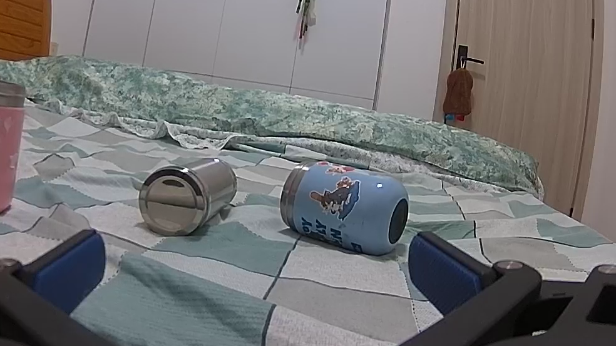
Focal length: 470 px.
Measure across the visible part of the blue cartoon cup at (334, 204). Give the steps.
Physical size ≈ 13.1 cm
Edge pixels: (282, 191), (406, 222)
Size in pixels = √((406 − 282)² + (222 − 191)²) = 128 px
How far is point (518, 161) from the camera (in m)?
1.12
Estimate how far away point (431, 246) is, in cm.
11.9
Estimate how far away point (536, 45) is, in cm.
207.4
